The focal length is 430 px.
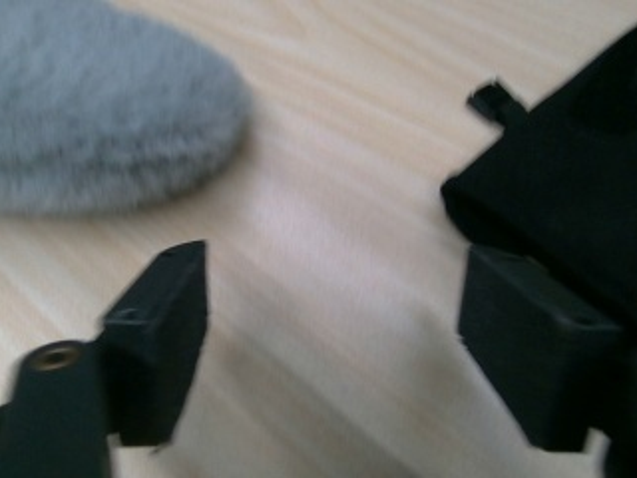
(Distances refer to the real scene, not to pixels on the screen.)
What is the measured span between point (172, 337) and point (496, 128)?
127 millimetres

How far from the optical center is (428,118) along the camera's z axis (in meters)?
0.150

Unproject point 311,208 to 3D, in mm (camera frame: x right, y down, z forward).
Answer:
(-2, -9, 133)

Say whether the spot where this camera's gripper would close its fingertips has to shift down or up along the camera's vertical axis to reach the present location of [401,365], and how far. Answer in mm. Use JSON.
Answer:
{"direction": "down", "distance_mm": 26}

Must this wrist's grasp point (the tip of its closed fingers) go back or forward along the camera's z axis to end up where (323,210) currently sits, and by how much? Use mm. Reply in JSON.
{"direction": "forward", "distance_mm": 20}

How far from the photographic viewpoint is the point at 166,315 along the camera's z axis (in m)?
0.067

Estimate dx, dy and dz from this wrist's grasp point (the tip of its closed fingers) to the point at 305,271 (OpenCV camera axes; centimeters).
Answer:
(-0.6, 0.3, 1.1)

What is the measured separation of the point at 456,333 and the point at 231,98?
90 mm

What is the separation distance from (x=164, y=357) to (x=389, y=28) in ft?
0.501

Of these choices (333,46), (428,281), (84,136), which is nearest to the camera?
(84,136)

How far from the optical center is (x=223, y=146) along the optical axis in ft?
0.394

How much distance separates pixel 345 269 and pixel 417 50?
9.3cm

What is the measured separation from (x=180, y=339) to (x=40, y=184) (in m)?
0.065

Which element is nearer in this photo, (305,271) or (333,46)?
(305,271)

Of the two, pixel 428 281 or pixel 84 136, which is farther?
pixel 428 281

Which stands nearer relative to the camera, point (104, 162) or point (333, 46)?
point (104, 162)

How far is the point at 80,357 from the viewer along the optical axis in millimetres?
60

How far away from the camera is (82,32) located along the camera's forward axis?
11.1 cm

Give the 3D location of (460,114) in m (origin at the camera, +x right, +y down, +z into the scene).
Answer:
(0.048, -0.043, 0.151)

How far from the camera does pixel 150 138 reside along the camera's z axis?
105mm

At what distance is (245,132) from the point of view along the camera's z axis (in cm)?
14.5

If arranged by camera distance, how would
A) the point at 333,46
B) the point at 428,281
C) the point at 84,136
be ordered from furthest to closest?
the point at 333,46 > the point at 428,281 > the point at 84,136

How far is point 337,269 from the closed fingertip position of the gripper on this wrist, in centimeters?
1.3

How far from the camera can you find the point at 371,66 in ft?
0.524

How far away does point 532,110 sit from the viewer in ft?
0.458

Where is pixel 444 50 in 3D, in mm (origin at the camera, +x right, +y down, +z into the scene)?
(47, -71, 165)

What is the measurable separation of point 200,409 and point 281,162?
0.077 m
